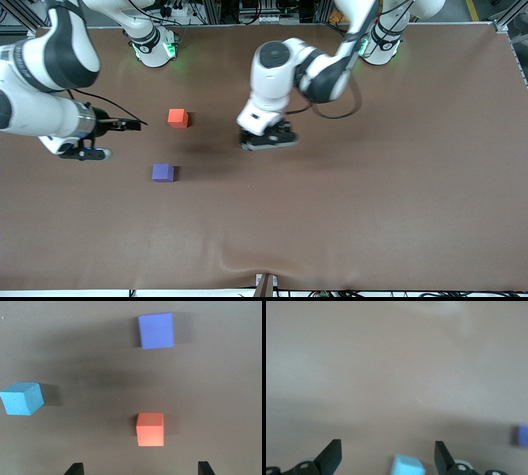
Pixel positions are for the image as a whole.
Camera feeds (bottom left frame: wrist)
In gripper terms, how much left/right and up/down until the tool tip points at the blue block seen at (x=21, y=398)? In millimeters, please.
Left by 286mm / up by 19mm.
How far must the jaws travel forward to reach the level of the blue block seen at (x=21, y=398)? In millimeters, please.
278mm.
